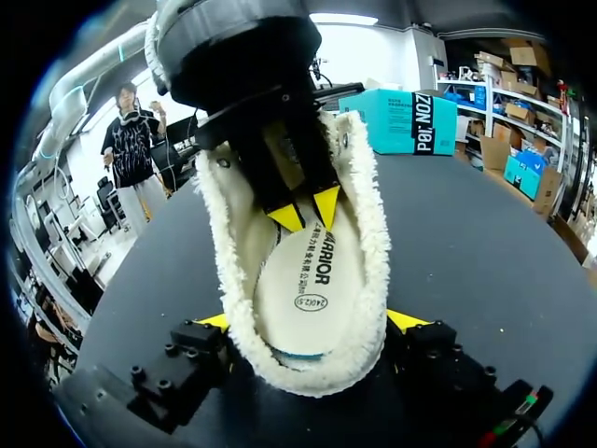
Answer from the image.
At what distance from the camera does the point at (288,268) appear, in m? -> 0.117 m.
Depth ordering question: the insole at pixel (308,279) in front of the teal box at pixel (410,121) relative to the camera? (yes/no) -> Yes.
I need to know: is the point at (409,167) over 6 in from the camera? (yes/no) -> Yes.
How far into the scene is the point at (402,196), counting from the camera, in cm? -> 22.3 cm.
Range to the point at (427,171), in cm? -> 29.2 cm.
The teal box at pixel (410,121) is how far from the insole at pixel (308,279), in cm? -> 40.5 cm.
